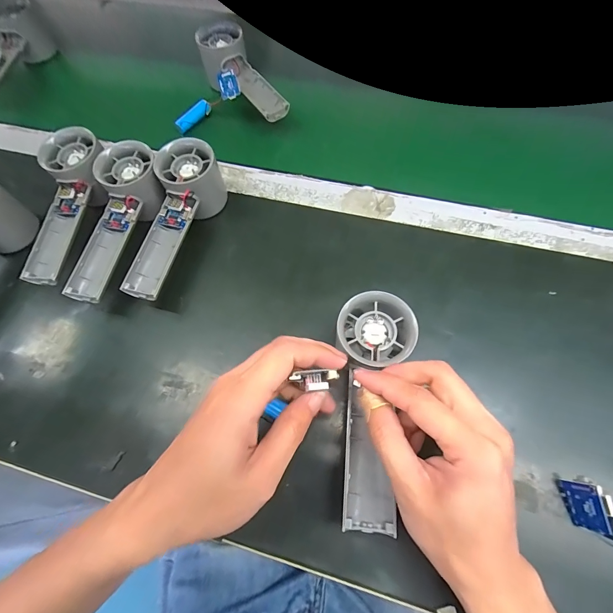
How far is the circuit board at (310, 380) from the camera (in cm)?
20.6
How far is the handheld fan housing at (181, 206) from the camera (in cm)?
30.8
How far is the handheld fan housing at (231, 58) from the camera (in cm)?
39.4
